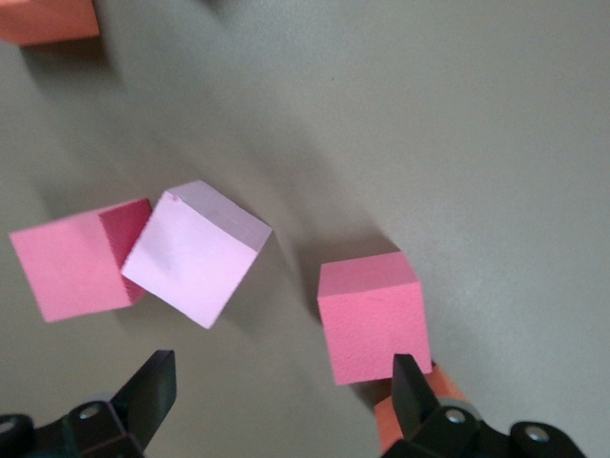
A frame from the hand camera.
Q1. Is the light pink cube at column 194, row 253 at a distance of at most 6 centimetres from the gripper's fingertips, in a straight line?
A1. No.

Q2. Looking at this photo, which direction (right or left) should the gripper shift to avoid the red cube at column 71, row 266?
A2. Right.

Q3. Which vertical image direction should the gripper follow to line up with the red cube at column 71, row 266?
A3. Up.

